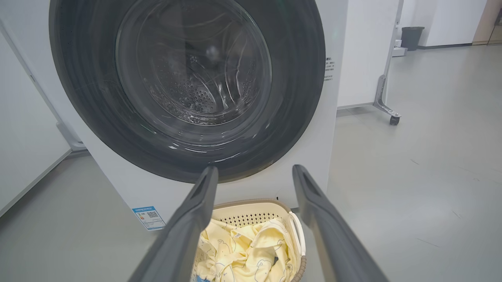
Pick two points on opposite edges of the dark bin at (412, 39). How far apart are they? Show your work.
Real span ≈ 29.6 cm
Edge pixels: (412, 27), (412, 50)
Span in pixels = 50 − 27 = 23 px
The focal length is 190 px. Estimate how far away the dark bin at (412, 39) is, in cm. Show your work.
Distance = focal length × real span ÷ span in pixels = 190 × 29.6 ÷ 23 = 244.5 cm
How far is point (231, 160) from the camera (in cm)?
45.6
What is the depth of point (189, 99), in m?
0.46
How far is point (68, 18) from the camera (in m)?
0.29
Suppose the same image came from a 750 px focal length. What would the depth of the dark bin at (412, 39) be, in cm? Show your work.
Distance = focal length × real span ÷ span in pixels = 750 × 29.6 ÷ 23 = 965.2 cm
